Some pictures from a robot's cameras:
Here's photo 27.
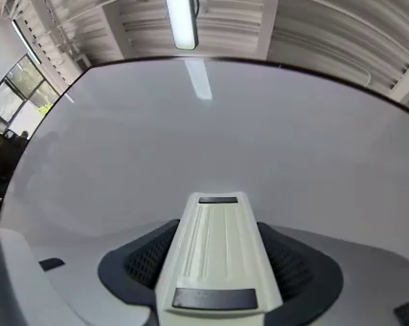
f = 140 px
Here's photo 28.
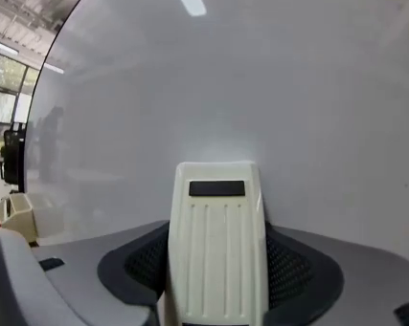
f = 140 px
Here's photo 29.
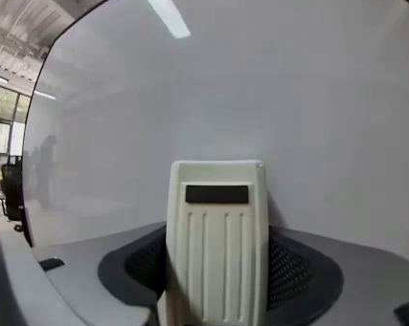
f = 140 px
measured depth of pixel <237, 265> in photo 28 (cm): 8
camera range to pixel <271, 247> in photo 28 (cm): 8
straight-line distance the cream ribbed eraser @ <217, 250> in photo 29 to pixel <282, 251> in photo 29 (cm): 4
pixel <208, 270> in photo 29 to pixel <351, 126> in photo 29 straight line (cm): 17
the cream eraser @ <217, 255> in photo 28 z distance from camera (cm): 8
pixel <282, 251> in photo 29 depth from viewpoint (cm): 7
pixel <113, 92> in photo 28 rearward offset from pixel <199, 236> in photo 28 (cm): 7
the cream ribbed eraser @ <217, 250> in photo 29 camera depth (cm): 8
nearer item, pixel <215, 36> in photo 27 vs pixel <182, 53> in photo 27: pixel <215, 36> in photo 27
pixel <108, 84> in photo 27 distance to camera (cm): 28
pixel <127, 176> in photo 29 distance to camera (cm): 13
